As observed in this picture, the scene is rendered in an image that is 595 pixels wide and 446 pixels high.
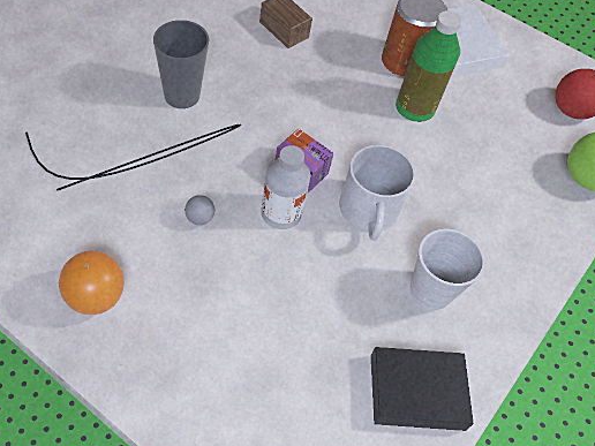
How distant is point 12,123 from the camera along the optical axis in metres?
1.00

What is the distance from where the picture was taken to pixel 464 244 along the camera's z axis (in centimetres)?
89.7

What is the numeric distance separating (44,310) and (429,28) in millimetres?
662

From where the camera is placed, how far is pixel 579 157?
1.02 meters

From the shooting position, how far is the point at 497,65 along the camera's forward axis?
1172 mm

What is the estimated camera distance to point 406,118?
109.8cm

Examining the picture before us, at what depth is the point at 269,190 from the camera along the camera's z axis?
910 mm

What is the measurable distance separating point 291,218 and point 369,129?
21.9cm

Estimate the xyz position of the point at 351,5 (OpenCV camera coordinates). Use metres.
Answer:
(0.088, -0.364, 1.224)

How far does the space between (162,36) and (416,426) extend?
614 millimetres

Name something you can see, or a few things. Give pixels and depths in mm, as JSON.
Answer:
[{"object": "block", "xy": [285, 20], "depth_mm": 1124}, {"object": "cup", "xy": [446, 264], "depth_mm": 932}]

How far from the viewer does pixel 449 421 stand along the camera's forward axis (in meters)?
0.82

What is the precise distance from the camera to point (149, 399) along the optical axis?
2.673ft

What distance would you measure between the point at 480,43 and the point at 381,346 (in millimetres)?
545

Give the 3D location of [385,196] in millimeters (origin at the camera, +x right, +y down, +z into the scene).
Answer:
(109, -33, 913)
